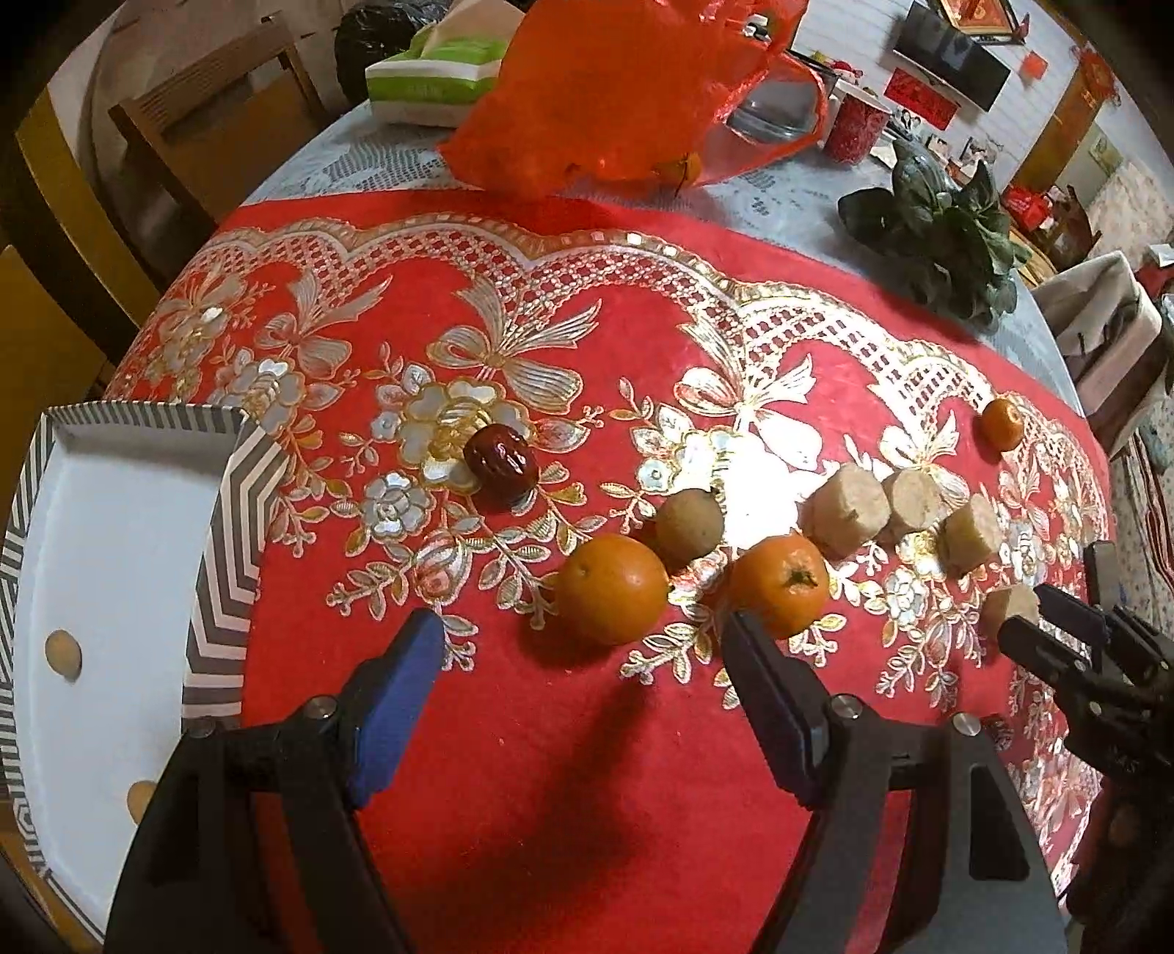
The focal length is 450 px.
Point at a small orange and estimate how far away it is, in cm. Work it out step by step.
Position in the image: (613, 584)
Endpoints: (566, 559), (657, 619)
Apparent size = sqrt((657 - 566)^2 + (619 - 559)^2) = 109 px
Actual size ≈ 3.2 cm
Depth = focal length * actual size / apparent size = 450 * 3.2 / 109 = 13.2 cm
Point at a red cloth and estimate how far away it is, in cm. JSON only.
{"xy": [569, 806], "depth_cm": 12.4}
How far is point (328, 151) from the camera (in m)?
0.266
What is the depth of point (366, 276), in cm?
19.8
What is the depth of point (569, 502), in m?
0.162
